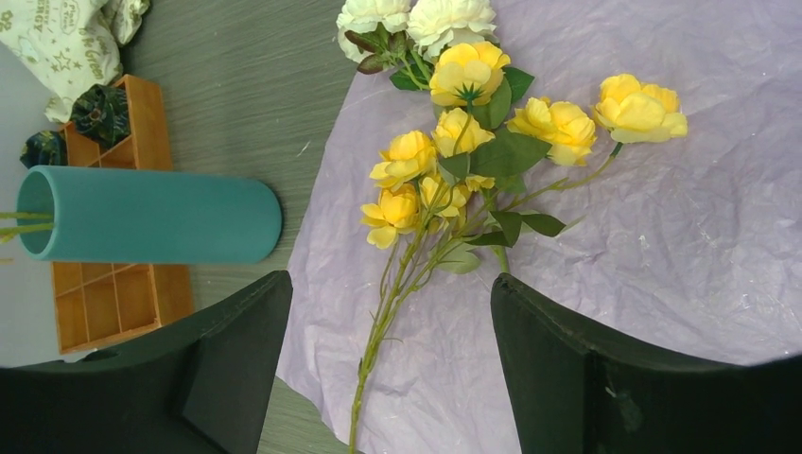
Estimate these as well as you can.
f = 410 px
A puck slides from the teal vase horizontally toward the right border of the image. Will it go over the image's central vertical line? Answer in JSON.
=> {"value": "yes"}
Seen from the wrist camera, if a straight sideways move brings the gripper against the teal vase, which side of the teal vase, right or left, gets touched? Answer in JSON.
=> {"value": "right"}
